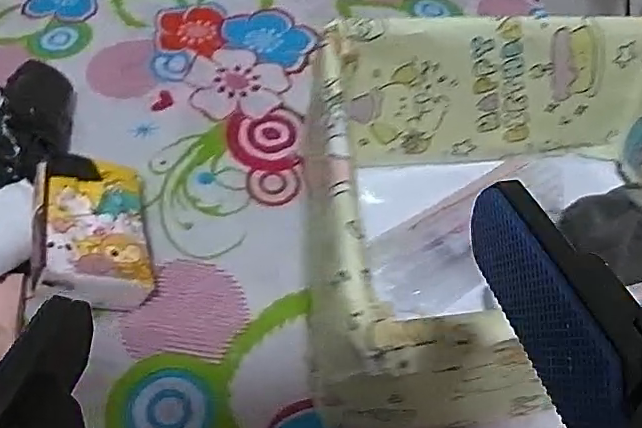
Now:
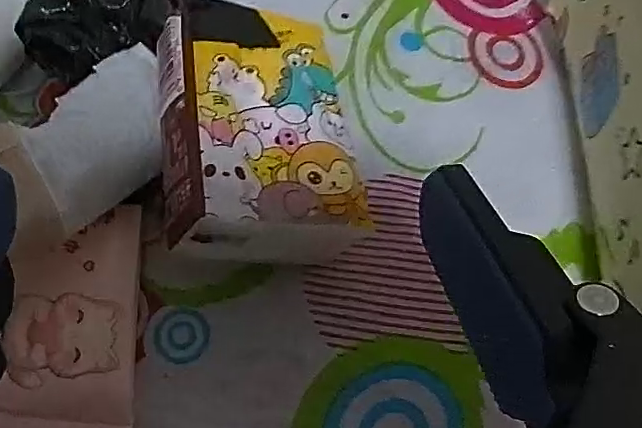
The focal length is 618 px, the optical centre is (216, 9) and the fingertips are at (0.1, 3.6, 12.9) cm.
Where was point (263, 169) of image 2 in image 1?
[83, 246]
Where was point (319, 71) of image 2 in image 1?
[129, 195]
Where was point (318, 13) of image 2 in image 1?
[143, 162]
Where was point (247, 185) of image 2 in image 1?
[72, 254]
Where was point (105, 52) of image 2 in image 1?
[3, 184]
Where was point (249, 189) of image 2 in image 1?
[73, 256]
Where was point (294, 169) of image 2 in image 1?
[102, 247]
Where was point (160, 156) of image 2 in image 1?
[31, 243]
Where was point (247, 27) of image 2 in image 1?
[84, 169]
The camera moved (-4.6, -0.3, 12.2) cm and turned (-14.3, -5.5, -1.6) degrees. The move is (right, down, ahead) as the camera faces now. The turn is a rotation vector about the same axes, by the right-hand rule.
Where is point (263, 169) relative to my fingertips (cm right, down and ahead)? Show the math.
Match in image 1: (83, 246)
Lens distortion: too large to triangulate
Estimated depth ≈ 14.7 cm
Right of the camera = (x − centre x) × depth ÷ focal length = (263 − 216) × 14.7 ÷ 618 = 1.1 cm
Down from the camera = (y − centre y) × depth ÷ focal length = (169 − 9) × 14.7 ÷ 618 = 3.8 cm
From the fingertips = (right, down, depth) − fingertips = (1.1, 3.8, 14.7) − (0.1, 3.6, 12.9) = (1.0, 0.2, 1.8) cm
Between the fingers? no
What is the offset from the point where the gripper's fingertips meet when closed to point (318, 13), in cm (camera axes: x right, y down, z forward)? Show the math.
Match in image 1: (143, 162)
Lens distortion: small
Corrected for the turn = (143, 162) rotated by (14.3, 5.5, 1.6) degrees = (202, 3)
Shift in x = 202 − 318 = -116 px
Pixels from centre = 202 − 216 = -14 px
Depth = (focal length × move right − pixels from centre × move ahead) ÷ shift = (618 × (-4.6) − (-14) × 12.2) ÷ (-116) = (-2842.8 − (-170.8)) ÷ (-116) = -2672 ÷ (-116) = 23.0 cm
Right of the camera = (x − centre x) × depth ÷ focal length = (318 − 216) × 23.0 ÷ 618 = 3.8 cm
Down from the camera = (y − centre y) × depth ÷ focal length = (13 − 9) × 23.0 ÷ 618 = 0.1 cm
From the fingertips = (right, down, depth) − fingertips = (3.8, 0.1, 23.0) − (0.1, 3.6, 12.9) = (3.7, -3.5, 10.1) cm
Between the fingers? no
